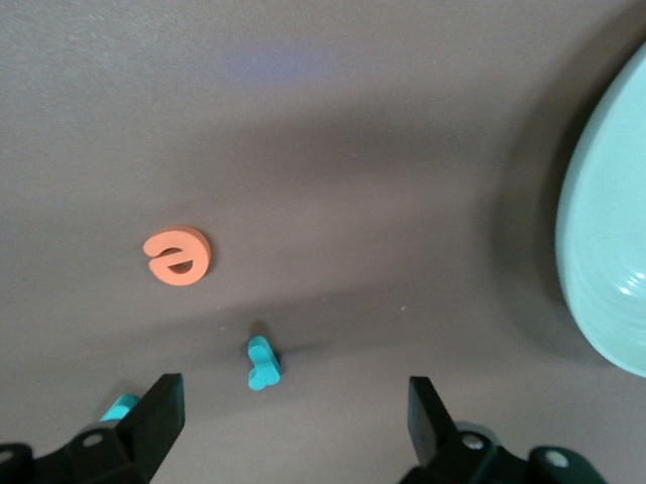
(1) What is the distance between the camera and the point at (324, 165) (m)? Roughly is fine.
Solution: Approximately 0.16 m
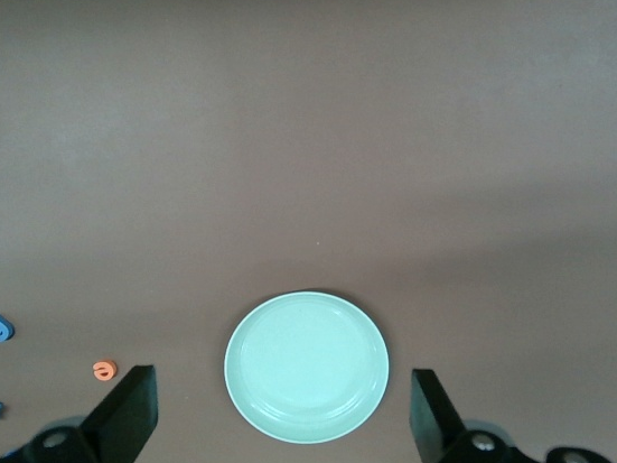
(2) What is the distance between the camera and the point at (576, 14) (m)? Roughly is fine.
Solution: Approximately 0.47 m
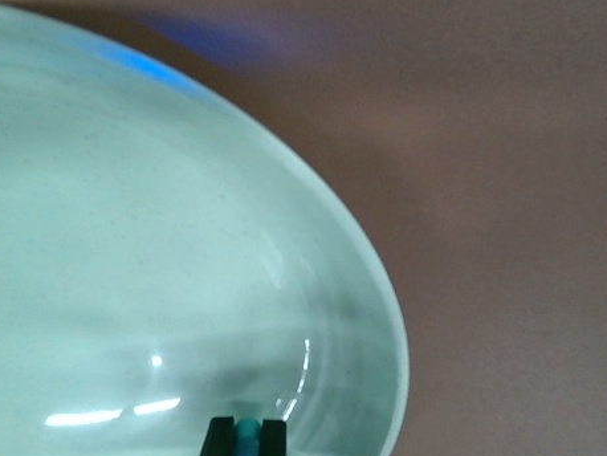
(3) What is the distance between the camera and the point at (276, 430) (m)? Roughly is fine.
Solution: Approximately 0.14 m
